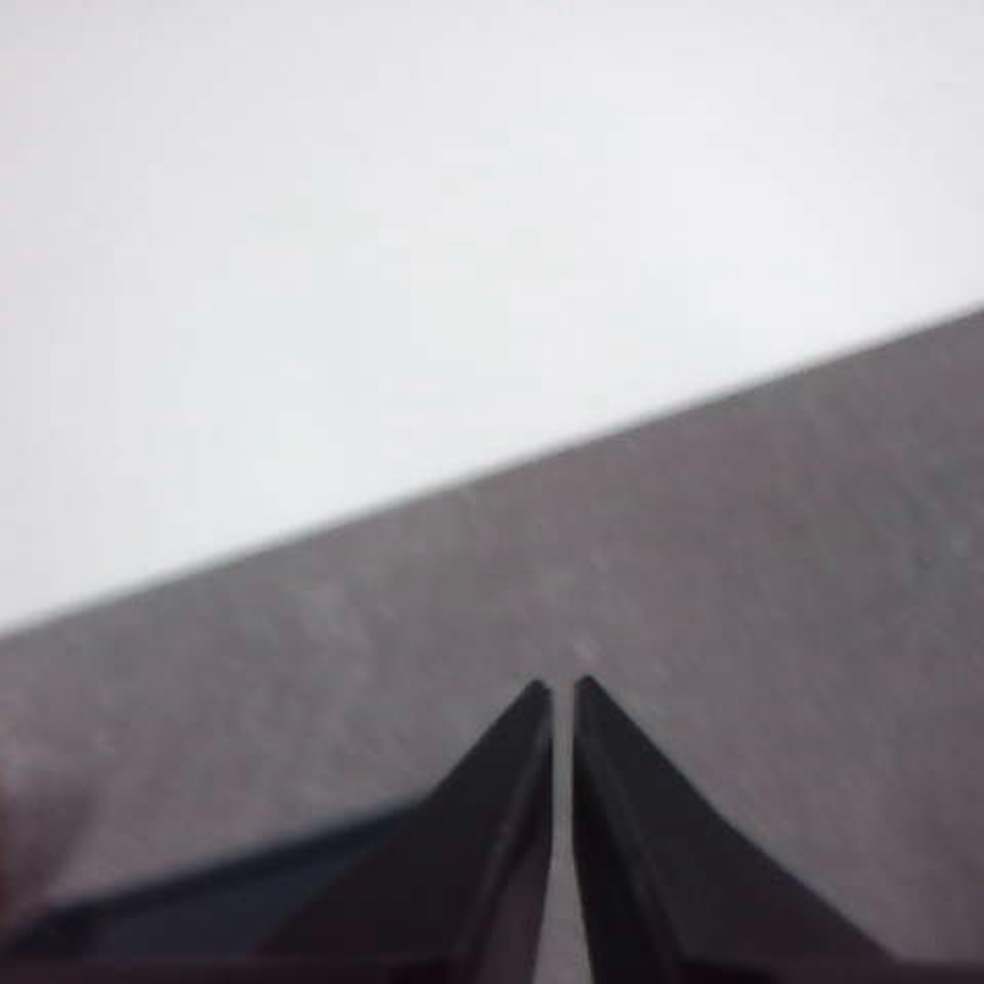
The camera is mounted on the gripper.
What forward distance along the gripper's axis separates the fingertips from the plate @ <195, 892>? A rough figure will do.
=> 10 in in the pointing direction.
What left-right and up-down translation of the end effector aligns it with the plate @ <195, 892>, leaving depth alone? A rough figure will do.
=> You'd go 7 in to the left and 11 in down.
